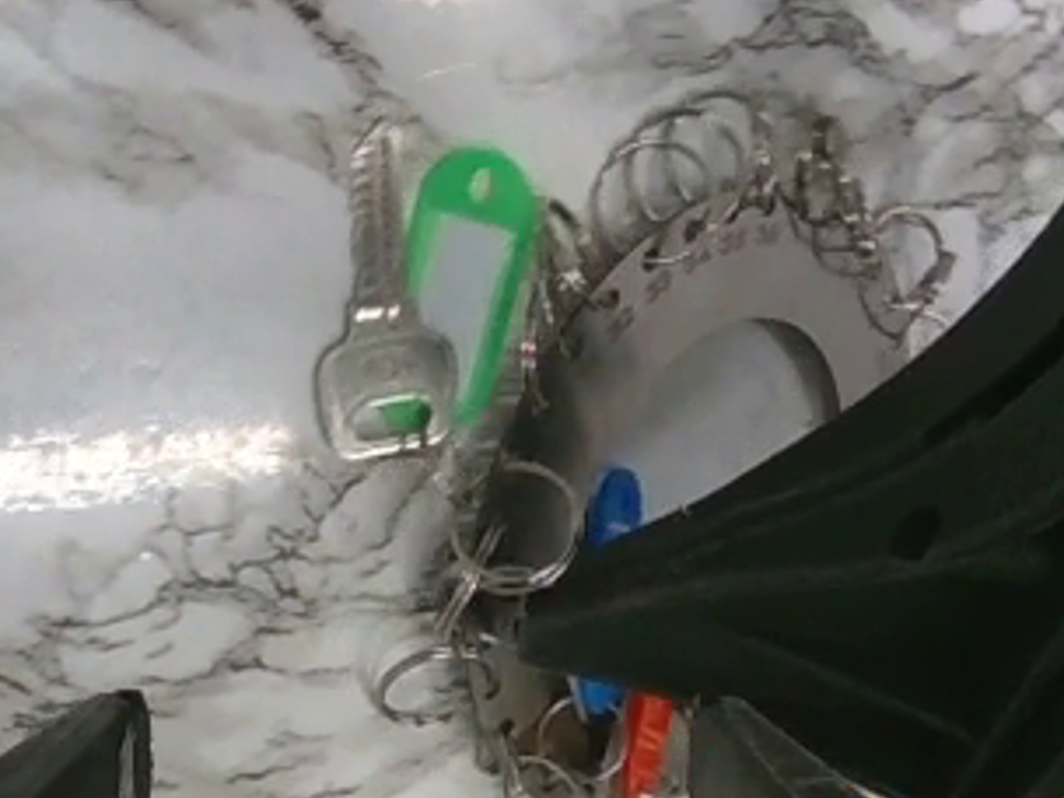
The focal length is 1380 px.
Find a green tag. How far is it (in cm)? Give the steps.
Position in the image: (474, 232)
Endpoints: (472, 148), (472, 421)
Size in pixels = 421 - 148 = 273 px
Real size ≈ 4.7 cm
Distance from the camera = focal length · real size / size in pixels = 1380 · 4.7 / 273 = 23.8 cm
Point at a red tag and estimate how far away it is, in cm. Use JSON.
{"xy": [645, 757], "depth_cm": 28.8}
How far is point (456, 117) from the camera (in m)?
0.224
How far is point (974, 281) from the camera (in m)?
0.337
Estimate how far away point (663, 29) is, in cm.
24.6
